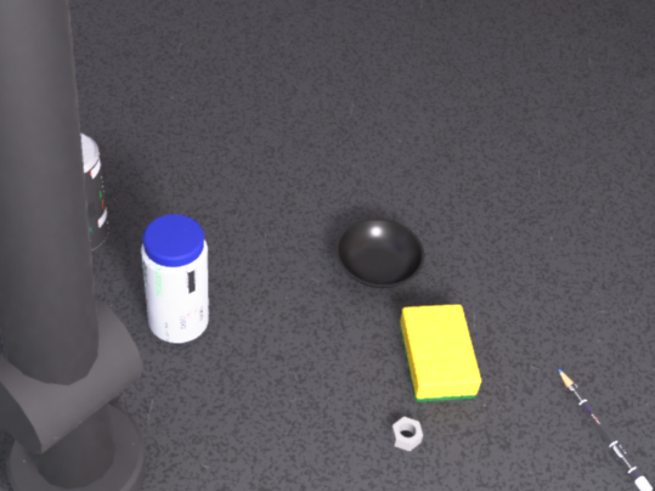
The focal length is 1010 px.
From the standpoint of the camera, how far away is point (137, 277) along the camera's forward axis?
3.447 ft

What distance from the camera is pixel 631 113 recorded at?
4.209 feet

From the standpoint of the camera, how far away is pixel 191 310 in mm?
962

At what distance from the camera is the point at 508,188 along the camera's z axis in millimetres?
1178

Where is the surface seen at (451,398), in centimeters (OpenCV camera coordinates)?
(12.1, 14.8, 97.9)

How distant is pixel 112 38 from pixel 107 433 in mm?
637

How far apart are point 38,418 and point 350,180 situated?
1.771 feet

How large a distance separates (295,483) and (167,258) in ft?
0.768

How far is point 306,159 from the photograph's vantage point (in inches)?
46.58

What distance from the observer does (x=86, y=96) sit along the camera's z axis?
1.225m

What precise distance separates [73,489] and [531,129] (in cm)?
70.6

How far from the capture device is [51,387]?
0.729 metres

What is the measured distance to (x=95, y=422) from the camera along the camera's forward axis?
80.1cm

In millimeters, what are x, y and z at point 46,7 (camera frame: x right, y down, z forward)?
(-133, -113, 480)

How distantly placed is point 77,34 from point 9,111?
0.827 meters

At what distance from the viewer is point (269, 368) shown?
0.990 m

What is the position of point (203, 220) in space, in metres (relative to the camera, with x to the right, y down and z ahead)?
(-0.136, -0.027, 1.109)
